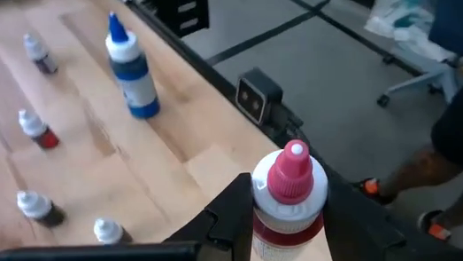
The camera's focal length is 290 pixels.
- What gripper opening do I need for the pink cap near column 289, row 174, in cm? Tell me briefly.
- It measures about 1.4 centimeters.
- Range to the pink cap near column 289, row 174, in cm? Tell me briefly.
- Somewhere near 8.6 centimeters.
